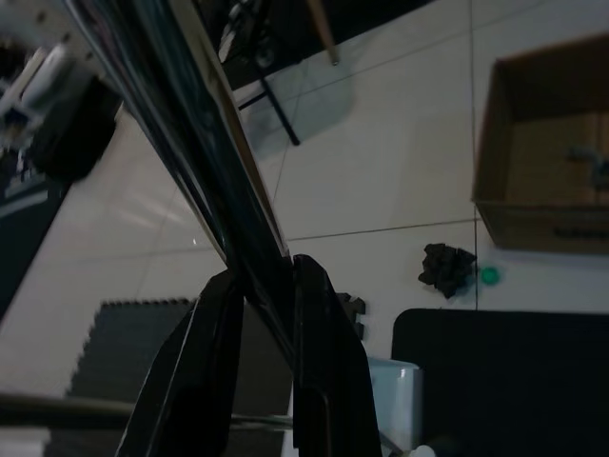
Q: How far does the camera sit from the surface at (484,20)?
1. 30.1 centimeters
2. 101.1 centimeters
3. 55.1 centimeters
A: 2
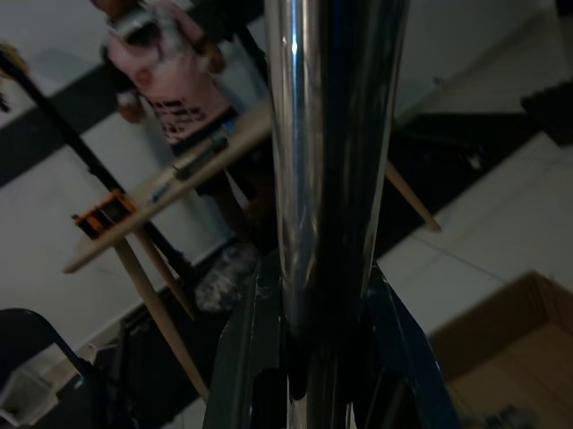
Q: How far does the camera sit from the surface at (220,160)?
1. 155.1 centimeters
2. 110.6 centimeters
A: 2
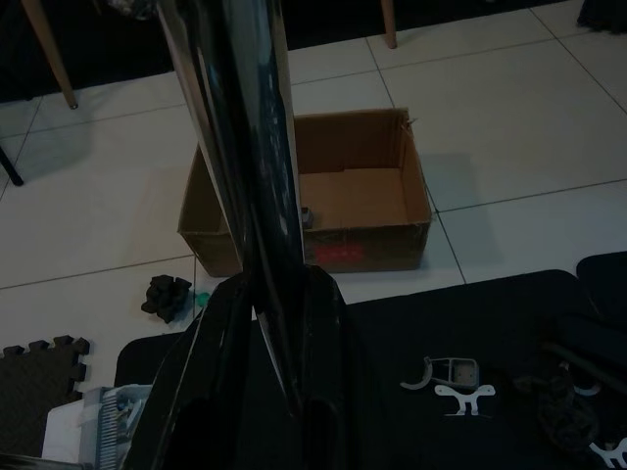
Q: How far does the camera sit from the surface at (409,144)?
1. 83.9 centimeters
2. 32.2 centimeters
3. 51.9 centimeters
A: 1
